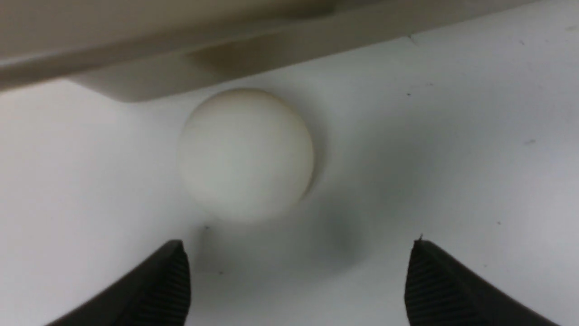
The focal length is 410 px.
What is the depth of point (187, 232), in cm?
13.6
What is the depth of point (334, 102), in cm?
15.6
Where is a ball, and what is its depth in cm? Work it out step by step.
Position in the image: (246, 147)
Edge pixels: (180, 171), (310, 139)
Apparent span = sqrt((310 - 180)^2 + (171 - 139)^2) = 134 px
True span: about 4.7 cm
Distance from the camera = focal length * true span / apparent span = 410 * 4.7 / 134 = 14.4 cm
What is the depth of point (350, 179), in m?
0.149
